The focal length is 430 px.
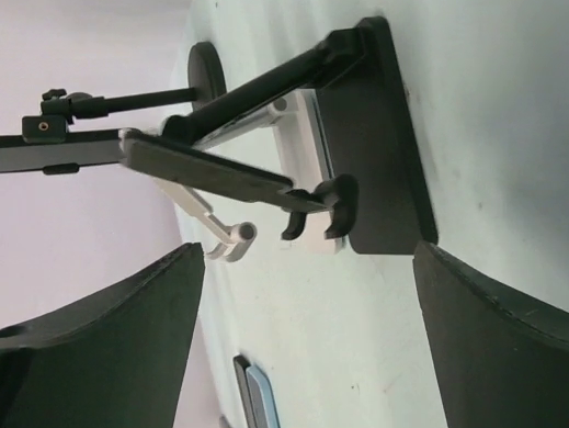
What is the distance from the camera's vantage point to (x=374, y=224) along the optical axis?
0.22 m

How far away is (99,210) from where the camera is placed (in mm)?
1050

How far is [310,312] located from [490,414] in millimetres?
273

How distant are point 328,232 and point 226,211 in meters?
0.39

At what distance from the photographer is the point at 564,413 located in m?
0.06

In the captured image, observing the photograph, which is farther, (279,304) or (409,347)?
(279,304)

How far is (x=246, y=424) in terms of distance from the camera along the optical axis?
2.492 feet

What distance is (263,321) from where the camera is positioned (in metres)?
0.51

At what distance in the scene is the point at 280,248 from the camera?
393 millimetres

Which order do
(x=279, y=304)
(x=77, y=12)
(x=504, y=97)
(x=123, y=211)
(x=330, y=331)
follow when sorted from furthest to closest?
(x=123, y=211)
(x=77, y=12)
(x=279, y=304)
(x=330, y=331)
(x=504, y=97)

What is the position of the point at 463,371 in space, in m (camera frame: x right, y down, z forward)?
(0.042, 0.037, 0.100)

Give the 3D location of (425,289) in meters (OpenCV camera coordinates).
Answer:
(0.045, 0.024, 0.133)

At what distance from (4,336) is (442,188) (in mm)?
156

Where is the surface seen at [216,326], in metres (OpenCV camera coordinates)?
(-0.132, 0.220, 0.857)

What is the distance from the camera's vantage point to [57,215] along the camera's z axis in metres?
1.02

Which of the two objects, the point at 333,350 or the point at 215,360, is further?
the point at 215,360

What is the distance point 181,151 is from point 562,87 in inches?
4.95

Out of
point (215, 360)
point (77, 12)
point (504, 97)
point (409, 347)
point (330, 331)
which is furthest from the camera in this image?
point (215, 360)

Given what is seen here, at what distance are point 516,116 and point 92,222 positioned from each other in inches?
41.47

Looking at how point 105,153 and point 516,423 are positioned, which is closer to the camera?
point 516,423

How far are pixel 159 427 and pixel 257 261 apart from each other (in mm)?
368

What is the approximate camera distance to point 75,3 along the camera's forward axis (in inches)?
18.73

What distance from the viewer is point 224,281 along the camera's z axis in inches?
26.92
